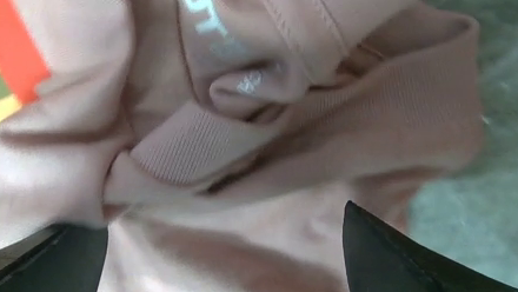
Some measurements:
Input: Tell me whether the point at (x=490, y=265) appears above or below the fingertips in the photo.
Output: Below.
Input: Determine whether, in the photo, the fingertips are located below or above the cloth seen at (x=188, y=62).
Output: Below.
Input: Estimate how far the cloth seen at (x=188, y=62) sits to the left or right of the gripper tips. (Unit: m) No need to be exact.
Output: 0.01 metres left.
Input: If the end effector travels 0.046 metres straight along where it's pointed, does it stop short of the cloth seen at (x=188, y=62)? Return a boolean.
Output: False
